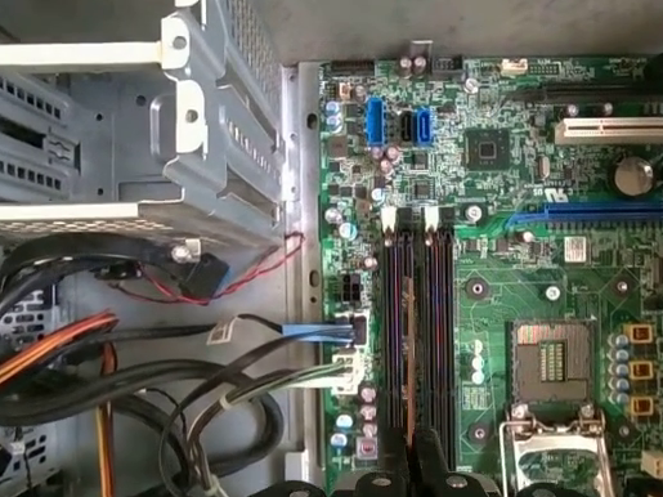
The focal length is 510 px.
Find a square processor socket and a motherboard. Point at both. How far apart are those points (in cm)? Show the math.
Square processor socket: pixel (552, 353), depth ≈ 26.3 cm
Motherboard: pixel (552, 234), depth ≈ 26.3 cm
Gap across the image ≈ 6.1 cm
Depth gap = 26.3 - 26.3 = 0.0 cm
Distance = sqrt(gap across the image^2 + depth gap^2) = sqrt(6.1^2 + 0.0^2) = 6.1 cm
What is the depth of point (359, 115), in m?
0.261
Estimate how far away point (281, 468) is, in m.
0.273
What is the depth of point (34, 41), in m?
0.234
